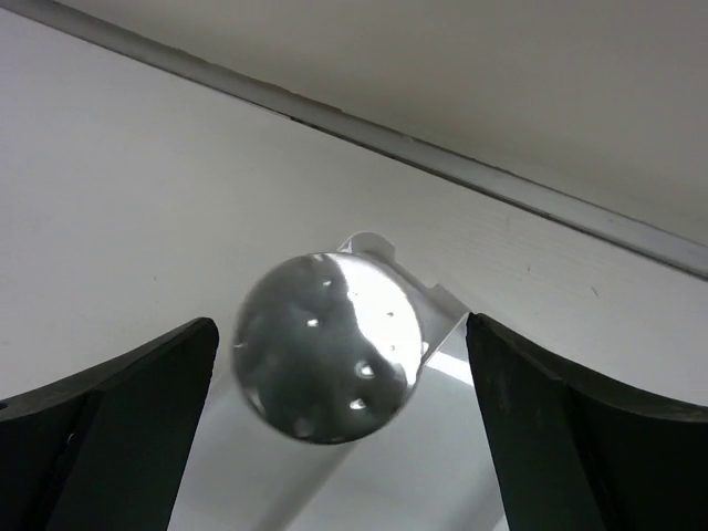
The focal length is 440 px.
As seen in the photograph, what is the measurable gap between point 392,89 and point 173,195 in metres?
0.166

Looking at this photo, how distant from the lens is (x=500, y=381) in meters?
0.116

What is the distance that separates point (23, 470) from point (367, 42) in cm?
25.7

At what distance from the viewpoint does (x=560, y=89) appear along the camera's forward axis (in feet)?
0.756

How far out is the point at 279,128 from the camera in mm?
317

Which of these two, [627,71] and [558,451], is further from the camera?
[627,71]

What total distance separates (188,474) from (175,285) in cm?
11.6

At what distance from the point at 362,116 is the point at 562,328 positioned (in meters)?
0.204

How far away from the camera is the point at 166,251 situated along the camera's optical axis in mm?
294

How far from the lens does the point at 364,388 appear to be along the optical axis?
126 mm

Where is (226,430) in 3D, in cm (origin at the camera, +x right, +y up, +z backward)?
(-7.8, -9.8, -26.3)

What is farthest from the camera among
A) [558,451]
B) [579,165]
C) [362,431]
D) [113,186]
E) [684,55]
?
[113,186]

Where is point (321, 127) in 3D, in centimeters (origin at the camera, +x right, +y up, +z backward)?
(-2.6, 10.5, -32.6)

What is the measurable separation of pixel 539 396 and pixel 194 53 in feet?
1.170

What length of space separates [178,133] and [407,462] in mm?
273

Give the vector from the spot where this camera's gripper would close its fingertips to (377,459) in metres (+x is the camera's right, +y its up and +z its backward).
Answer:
(0.018, -0.093, -0.108)

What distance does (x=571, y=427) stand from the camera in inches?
3.06

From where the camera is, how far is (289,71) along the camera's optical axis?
31.2 cm

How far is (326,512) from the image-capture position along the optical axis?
250mm

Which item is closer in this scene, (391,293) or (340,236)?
(391,293)

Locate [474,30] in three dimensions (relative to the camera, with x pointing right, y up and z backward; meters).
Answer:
(0.060, 0.120, -0.219)

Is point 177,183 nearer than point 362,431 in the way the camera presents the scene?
No

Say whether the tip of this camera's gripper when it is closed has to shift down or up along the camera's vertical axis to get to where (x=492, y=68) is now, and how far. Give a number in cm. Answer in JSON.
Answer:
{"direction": "up", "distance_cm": 12.8}

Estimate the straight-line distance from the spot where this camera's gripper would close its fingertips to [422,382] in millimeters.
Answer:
137

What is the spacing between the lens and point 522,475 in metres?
0.101

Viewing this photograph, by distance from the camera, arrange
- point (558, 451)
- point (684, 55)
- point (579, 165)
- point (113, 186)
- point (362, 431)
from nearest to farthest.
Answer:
point (558, 451) → point (362, 431) → point (684, 55) → point (579, 165) → point (113, 186)

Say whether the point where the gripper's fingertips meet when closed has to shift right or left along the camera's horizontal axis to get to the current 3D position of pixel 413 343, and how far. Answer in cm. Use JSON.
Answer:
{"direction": "right", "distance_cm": 2.2}
